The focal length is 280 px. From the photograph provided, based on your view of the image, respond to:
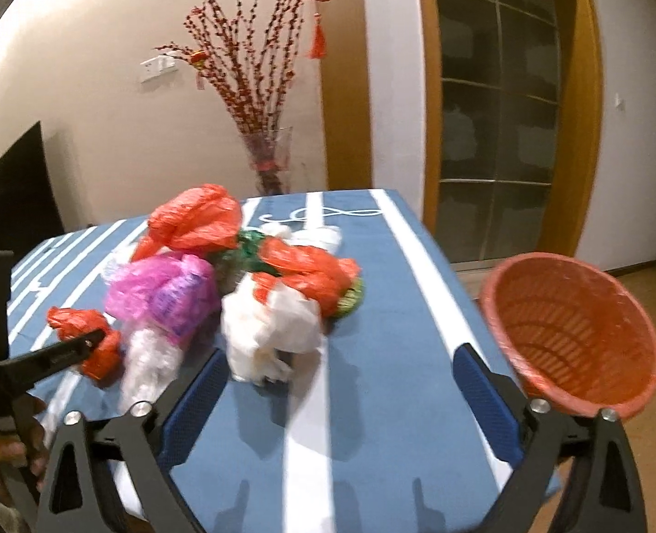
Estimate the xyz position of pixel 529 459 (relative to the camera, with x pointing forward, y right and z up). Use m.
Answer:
(0.041, 0.045, -0.044)

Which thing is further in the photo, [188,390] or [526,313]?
[526,313]

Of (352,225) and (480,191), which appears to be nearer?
(352,225)

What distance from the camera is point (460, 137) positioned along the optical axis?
116.3cm

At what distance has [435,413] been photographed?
0.557 ft

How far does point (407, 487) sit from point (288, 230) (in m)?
0.33

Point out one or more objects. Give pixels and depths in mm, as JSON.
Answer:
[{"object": "white bag", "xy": [273, 333], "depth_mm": 148}, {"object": "orange slatted basket", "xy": [572, 338], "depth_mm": 333}]

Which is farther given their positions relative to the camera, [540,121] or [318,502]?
[540,121]

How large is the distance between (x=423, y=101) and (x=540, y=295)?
783mm

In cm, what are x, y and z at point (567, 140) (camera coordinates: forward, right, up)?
(101.7, 129.1, 69.8)

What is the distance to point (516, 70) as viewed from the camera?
93.3 centimetres

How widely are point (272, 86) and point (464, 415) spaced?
71.4 centimetres

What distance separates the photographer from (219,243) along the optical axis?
244 mm

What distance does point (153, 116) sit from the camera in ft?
2.67

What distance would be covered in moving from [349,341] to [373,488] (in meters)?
0.13

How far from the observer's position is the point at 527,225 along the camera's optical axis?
1411 mm

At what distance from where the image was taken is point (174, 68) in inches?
28.60

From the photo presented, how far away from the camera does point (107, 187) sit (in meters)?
0.94
